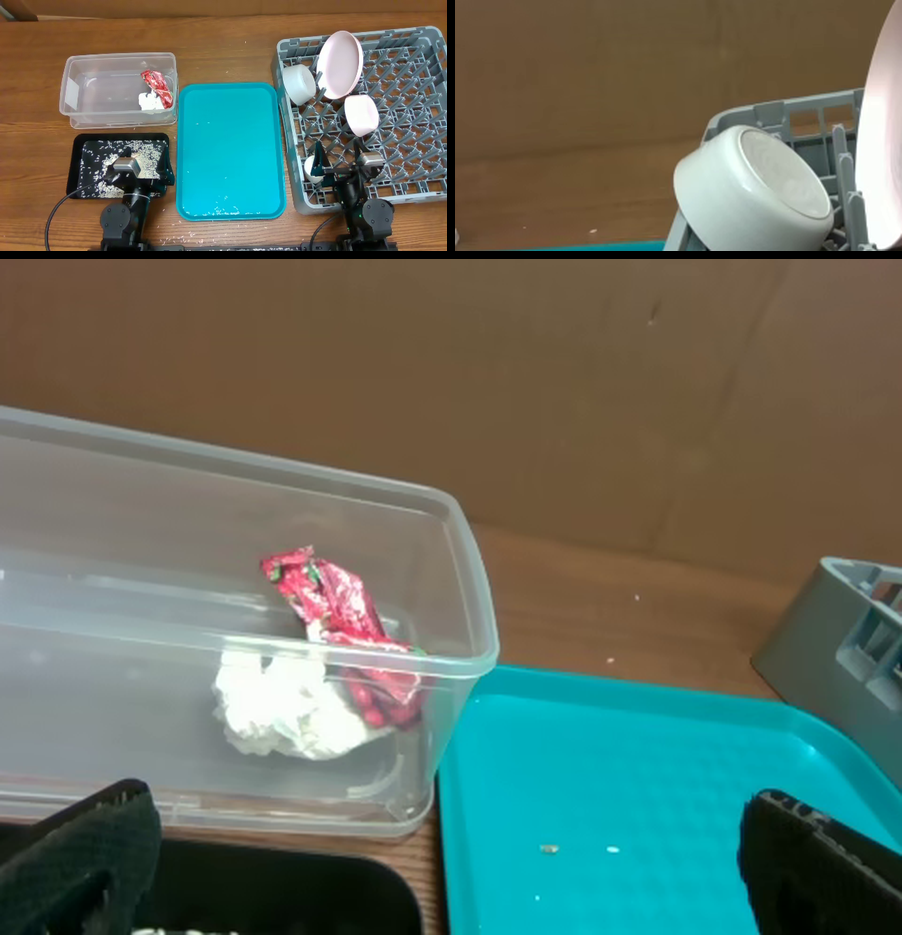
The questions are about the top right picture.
between the spot at pixel (489, 70) and the spot at pixel (793, 163) which is further from camera The spot at pixel (489, 70)
I'd like the distance from the camera to the spot at pixel (687, 153). Answer in millimetres. 617 mm
Estimate the distance from the camera to the spot at pixel (751, 115). Answer in millimetres. 427 mm
Is the spot at pixel (709, 13) farther from the camera than the spot at pixel (895, 189)? Reply YES or NO. YES
i need the depth for the spot at pixel (713, 130)
Answer in millimetres. 408 mm
How distant is the spot at pixel (793, 163) from the spot at pixel (895, 189)? Answer in millimetres. 83 mm
Calculate the distance from the spot at pixel (709, 13) to the spot at pixel (687, 153). Answer in millimetres. 182 mm
What is the direct line distance between the spot at pixel (751, 115) and the spot at pixel (713, 130)? Answer in millimetres. 42 mm
